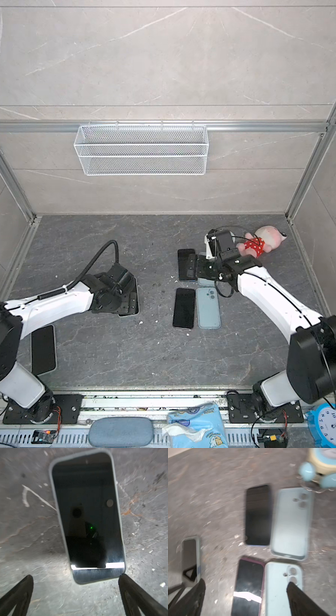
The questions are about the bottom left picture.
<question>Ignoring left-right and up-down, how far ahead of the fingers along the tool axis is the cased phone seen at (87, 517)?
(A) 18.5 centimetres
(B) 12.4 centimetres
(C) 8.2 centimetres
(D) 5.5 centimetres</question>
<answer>(D)</answer>
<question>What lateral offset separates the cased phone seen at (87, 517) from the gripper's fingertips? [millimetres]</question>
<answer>Right 16 millimetres.</answer>
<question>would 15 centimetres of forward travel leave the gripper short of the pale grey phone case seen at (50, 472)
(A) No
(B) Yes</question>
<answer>(A)</answer>
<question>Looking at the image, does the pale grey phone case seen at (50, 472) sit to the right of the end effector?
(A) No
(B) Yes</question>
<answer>(A)</answer>
